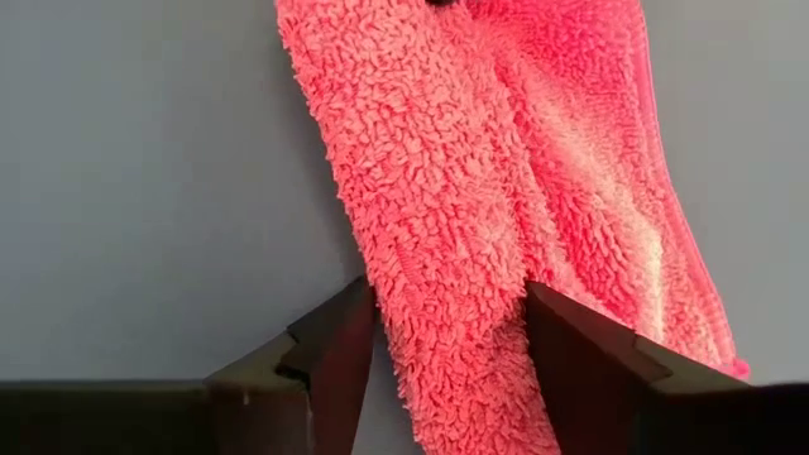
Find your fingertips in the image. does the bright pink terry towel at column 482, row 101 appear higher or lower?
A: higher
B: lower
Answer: A: higher
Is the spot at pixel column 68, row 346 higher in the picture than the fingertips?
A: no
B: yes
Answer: A: no
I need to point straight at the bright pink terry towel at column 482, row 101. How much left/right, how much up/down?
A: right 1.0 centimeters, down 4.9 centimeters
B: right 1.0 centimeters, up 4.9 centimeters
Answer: B: right 1.0 centimeters, up 4.9 centimeters
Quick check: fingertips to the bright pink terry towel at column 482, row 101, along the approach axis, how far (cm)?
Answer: 2.2 centimeters
